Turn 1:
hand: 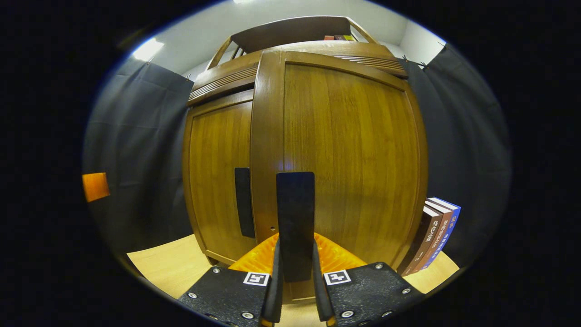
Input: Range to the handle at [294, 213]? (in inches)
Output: Close to 4.4 inches.
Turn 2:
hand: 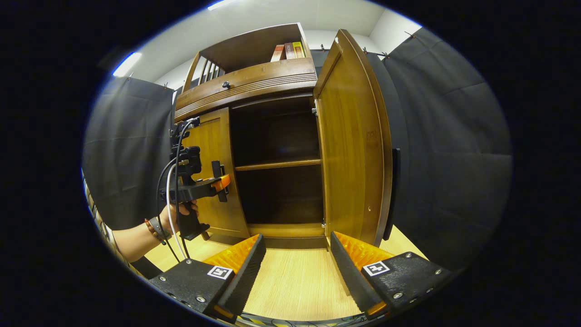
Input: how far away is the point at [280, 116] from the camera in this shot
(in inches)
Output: Depth: 27.4 inches.
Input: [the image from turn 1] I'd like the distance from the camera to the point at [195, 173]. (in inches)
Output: Its depth is about 12.0 inches.
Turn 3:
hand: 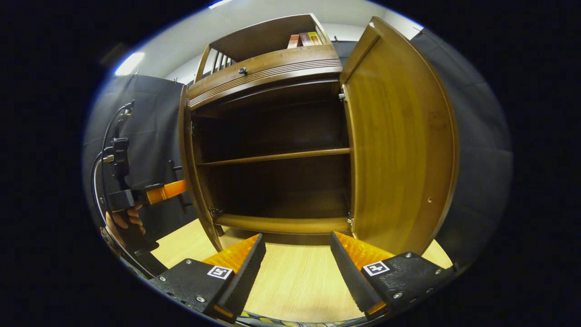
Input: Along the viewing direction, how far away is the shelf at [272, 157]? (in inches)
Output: It's roughly 14.9 inches from the lens.
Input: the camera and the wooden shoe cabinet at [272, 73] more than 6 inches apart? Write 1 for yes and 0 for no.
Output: 1
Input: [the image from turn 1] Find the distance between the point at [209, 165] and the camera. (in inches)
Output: Looks like 11.6 inches.
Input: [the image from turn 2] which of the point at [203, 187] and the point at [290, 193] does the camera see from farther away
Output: The point at [290, 193], by depth.
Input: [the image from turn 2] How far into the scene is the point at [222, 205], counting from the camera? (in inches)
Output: Depth: 18.0 inches.
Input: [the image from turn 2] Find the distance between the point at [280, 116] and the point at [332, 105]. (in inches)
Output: Around 20.5 inches.
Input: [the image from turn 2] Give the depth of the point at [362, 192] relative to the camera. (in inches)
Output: Roughly 6.2 inches.
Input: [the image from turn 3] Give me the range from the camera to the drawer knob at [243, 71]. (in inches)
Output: About 12.9 inches from the camera.
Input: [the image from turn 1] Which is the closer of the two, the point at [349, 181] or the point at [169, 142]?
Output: Should be the point at [349, 181].
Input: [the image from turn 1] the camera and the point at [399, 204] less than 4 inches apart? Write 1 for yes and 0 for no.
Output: 0
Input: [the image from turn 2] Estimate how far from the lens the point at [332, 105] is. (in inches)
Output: Its depth is about 8.8 inches.
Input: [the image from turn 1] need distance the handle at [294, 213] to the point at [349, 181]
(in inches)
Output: About 4.2 inches, straight-line.
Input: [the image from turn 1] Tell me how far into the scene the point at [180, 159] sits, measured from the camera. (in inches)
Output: Approximately 31.3 inches.
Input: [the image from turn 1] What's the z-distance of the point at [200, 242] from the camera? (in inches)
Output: Depth: 12.9 inches.
